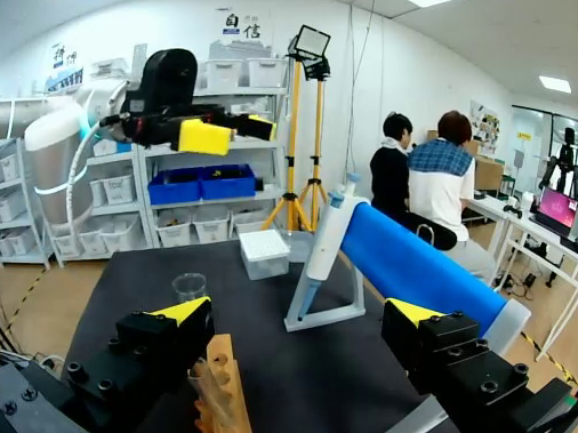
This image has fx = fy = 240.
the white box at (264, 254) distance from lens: 55.6 cm.
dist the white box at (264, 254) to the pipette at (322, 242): 28.4 cm.
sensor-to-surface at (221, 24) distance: 170.3 cm.
